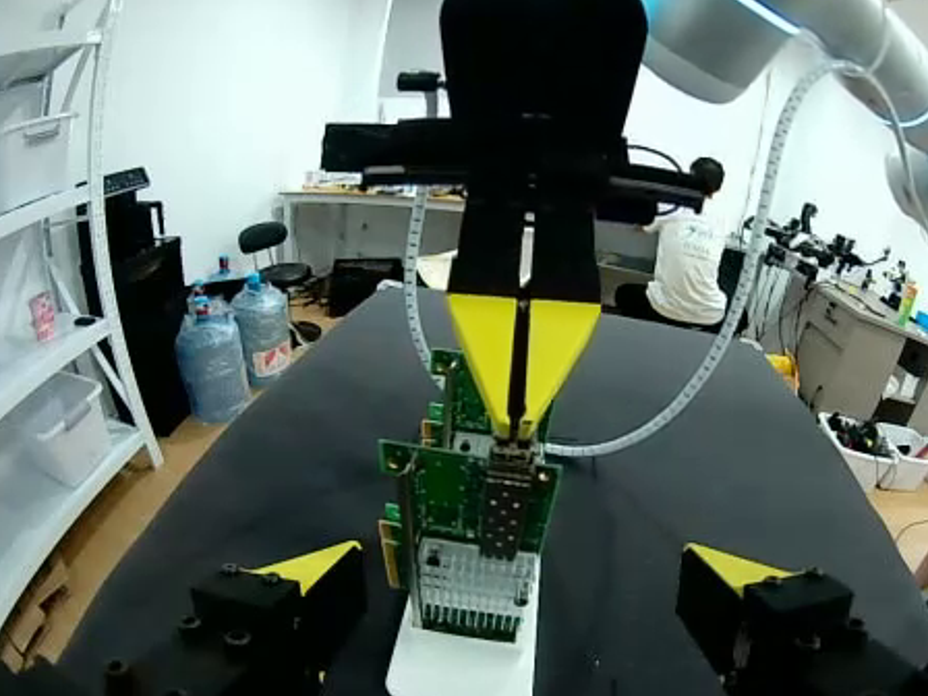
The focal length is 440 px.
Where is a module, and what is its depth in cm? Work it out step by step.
Position in the image: (462, 531)
Endpoints: (397, 480), (550, 516)
Span in pixels = sqrt((550 - 397)**2 + (516 - 480)**2) = 157 px
Real span ~ 5.8 cm
Distance from the camera = focal length * real span / span in pixels = 440 * 5.8 / 157 = 16.3 cm
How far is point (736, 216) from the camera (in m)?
2.60
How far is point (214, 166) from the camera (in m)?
1.57
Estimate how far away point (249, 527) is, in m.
0.26
